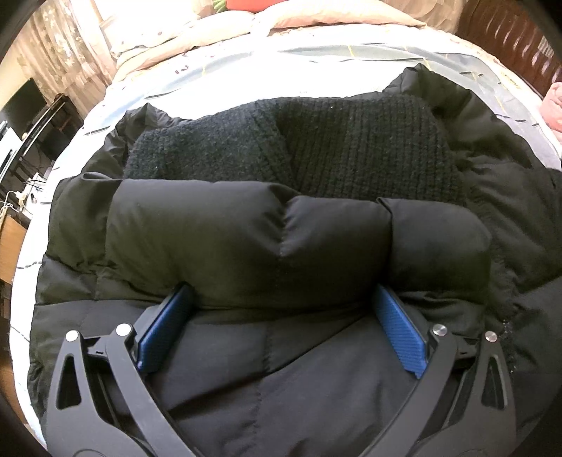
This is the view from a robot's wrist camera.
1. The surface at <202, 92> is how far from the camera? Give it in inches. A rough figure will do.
12 in
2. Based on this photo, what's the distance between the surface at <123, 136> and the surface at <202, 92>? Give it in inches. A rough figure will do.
7 in
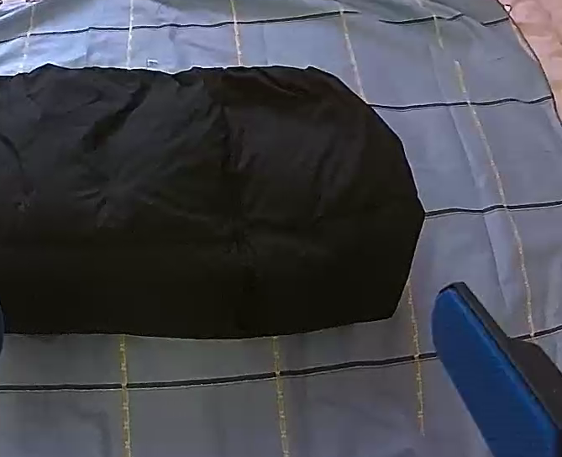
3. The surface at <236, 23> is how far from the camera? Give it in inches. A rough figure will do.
27 in
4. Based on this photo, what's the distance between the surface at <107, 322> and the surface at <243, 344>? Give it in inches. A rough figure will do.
6 in
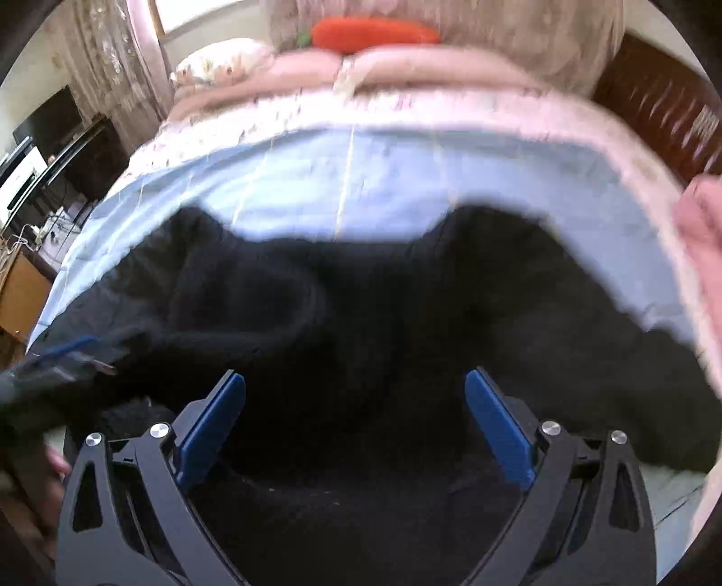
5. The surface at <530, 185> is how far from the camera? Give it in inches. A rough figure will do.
15 in
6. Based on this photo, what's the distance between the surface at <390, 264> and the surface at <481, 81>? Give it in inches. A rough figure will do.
32 in
